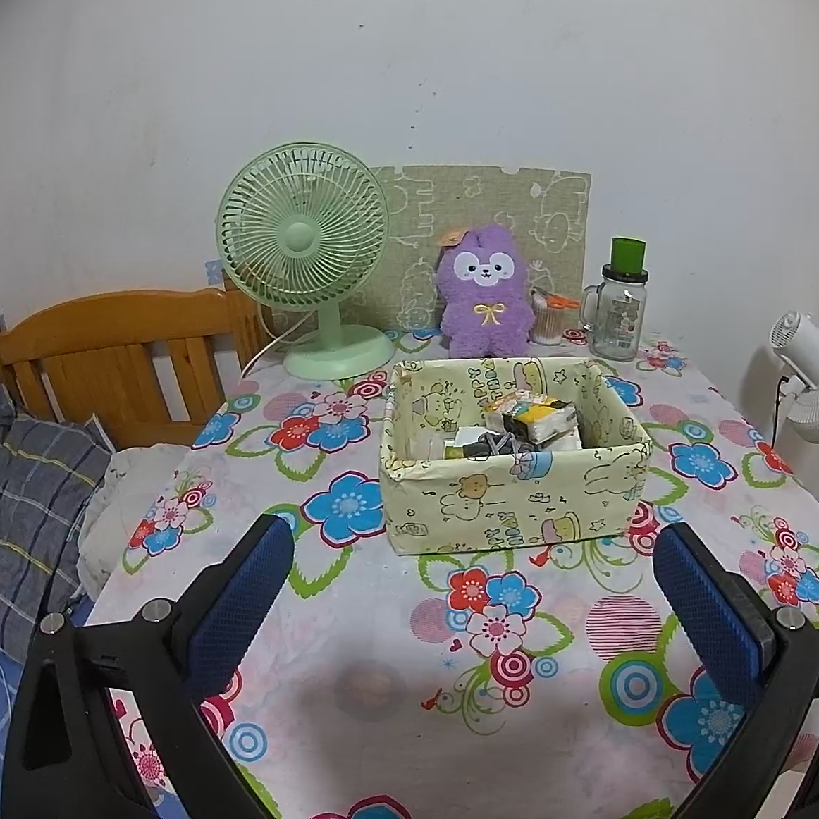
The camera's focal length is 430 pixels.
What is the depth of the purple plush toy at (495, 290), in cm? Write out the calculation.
Actual span ~ 12.9 cm
Edge pixels: (443, 296), (526, 288)
Apparent span = sqrt((526 - 443)**2 + (296 - 288)**2) = 83 px
Depth = focal length * actual span / apparent span = 430 * 12.9 / 83 = 66.8 cm
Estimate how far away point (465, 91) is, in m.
0.57
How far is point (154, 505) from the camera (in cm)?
35.1
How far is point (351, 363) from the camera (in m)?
0.60
